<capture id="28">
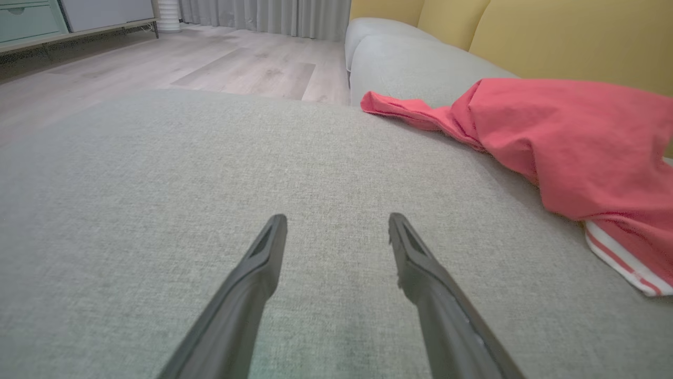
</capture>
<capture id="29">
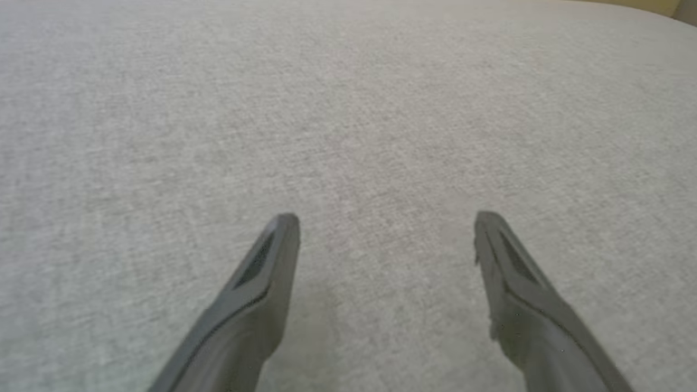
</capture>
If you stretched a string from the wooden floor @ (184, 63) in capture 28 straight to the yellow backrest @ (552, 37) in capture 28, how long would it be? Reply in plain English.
Best guess: 2.024 m.

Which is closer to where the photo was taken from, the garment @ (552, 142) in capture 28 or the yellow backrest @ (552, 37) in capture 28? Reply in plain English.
Should be the garment.

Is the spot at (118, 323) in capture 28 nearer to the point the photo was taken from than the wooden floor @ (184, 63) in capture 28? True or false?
true

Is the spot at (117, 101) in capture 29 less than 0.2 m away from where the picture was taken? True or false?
true

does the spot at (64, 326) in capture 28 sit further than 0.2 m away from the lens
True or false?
false

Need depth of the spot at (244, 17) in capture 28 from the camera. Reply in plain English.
The spot at (244, 17) in capture 28 sits about 3.059 m away.

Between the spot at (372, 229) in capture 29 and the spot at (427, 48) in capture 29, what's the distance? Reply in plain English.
Looks like 0.143 m.

